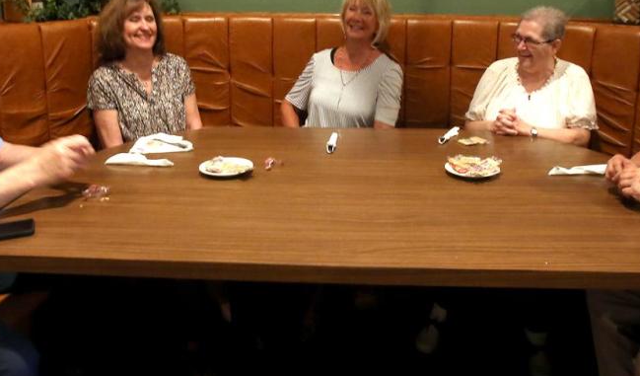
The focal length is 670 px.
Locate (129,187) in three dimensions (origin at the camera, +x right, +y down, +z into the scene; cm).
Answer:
(-47, 0, 167)

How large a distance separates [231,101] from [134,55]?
71 cm

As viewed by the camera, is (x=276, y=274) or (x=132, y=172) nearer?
(x=276, y=274)

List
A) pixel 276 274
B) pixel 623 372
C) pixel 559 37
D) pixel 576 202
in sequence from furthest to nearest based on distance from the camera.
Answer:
pixel 559 37 > pixel 623 372 > pixel 576 202 > pixel 276 274

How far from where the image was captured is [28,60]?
2.69m

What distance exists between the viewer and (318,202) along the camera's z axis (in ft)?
5.08

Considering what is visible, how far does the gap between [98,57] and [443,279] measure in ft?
6.56

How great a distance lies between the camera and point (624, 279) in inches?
47.1

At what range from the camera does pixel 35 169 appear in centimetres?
149

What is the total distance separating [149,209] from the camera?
1.50 metres

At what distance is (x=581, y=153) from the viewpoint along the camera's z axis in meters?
2.01

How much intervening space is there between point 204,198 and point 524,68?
143cm

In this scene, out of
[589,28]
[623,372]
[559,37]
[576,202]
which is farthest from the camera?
[589,28]

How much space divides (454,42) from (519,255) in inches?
78.1

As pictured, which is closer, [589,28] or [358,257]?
[358,257]

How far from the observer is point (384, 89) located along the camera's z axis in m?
2.79

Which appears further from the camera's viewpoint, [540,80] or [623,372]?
[540,80]

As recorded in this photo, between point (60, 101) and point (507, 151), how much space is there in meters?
1.89

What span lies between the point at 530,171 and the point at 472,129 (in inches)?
22.3

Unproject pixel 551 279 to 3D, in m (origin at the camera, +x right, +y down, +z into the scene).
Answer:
(0.42, 0.16, 1.20)

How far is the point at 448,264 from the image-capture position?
1.21 metres

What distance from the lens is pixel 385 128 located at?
102 inches

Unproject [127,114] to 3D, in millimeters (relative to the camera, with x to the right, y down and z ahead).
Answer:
(-738, -281, 2598)
